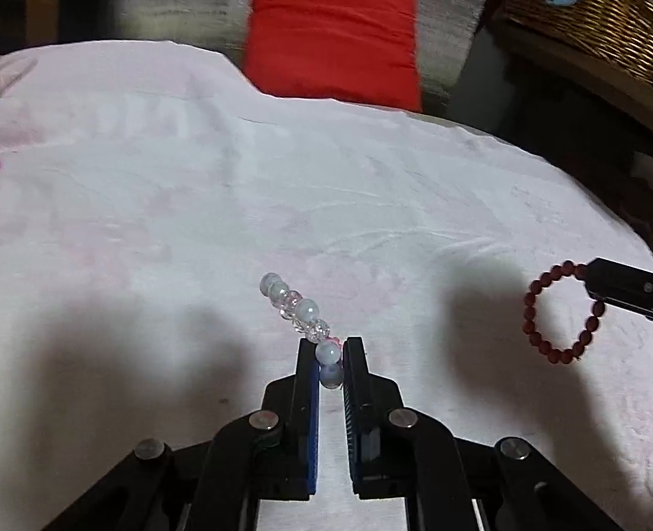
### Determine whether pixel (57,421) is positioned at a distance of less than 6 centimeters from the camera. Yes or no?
No

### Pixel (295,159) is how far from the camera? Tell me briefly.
It's roughly 38.0 centimeters from the lens.

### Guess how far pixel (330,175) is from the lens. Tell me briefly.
About 36.6 centimeters from the camera.

